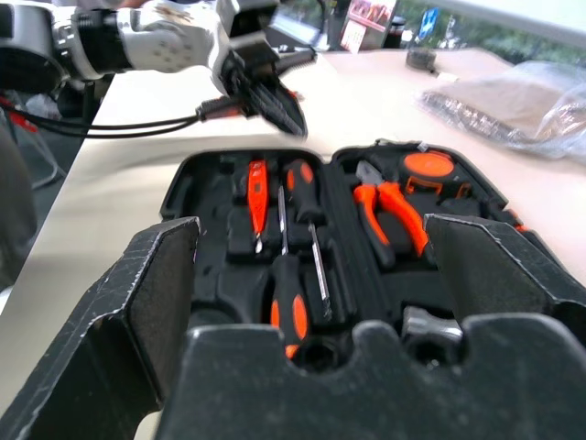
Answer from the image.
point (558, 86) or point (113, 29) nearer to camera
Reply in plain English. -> Point (113, 29), I think.
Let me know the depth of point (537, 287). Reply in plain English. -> 60 mm.
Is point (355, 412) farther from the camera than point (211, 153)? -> No.
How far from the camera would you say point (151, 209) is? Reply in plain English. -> Roughly 348 mm.
